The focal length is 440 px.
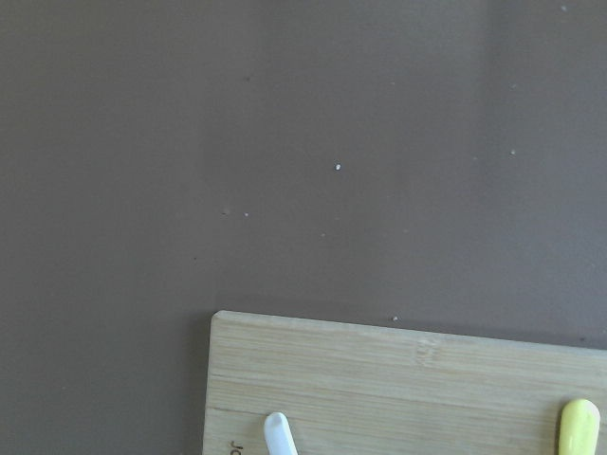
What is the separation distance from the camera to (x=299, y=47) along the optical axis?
297 mm

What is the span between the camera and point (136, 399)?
1.060 ft

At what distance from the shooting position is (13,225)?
1.074ft

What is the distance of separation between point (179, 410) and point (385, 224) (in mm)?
201

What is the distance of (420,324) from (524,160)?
12.7 centimetres

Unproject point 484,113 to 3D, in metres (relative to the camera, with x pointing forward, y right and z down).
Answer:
(0.286, 0.117, -0.074)

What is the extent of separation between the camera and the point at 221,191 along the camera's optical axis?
308mm

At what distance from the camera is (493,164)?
28.7 centimetres

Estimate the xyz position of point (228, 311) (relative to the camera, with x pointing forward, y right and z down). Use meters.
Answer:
(0.305, -0.053, 0.059)

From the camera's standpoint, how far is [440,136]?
0.290m

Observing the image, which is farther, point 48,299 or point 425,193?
point 48,299

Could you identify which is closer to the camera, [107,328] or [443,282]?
[443,282]

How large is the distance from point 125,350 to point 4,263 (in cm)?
11.4

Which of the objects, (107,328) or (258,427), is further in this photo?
(107,328)

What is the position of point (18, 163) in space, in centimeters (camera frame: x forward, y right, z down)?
(32.4, -21.2, -4.6)

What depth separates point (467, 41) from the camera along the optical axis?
285mm

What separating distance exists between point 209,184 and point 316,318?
0.396 feet

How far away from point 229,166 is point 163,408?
0.183 meters

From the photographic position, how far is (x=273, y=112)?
0.989 feet

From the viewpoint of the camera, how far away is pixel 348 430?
0.288 metres

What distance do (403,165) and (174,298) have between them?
0.612 ft
